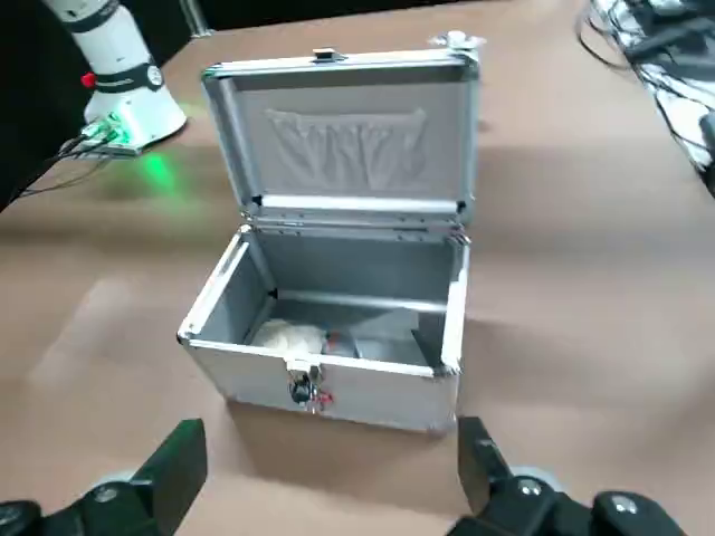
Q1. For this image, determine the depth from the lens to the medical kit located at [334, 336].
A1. 49.9 cm

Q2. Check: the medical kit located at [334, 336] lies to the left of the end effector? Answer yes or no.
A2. yes

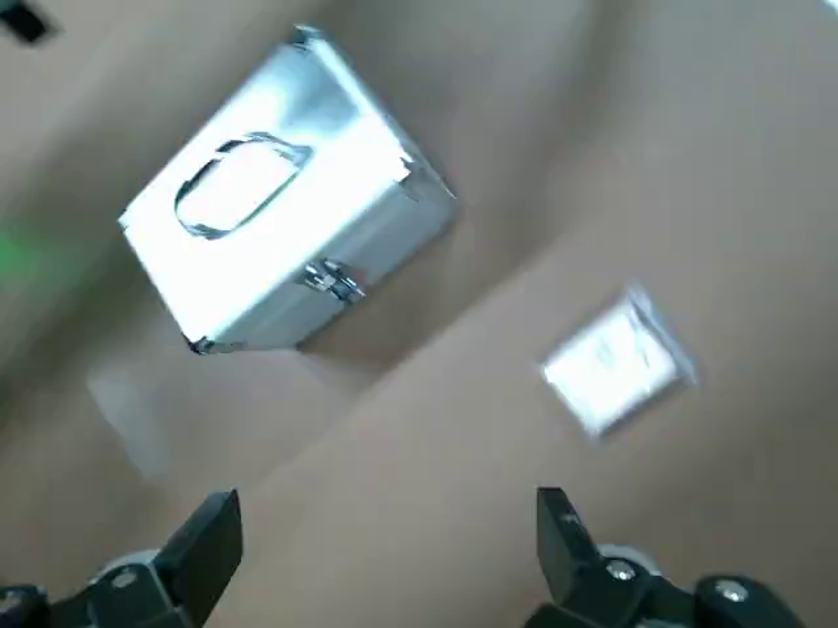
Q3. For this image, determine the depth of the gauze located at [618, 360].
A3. 45.9 cm

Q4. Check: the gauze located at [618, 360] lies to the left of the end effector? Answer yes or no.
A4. no

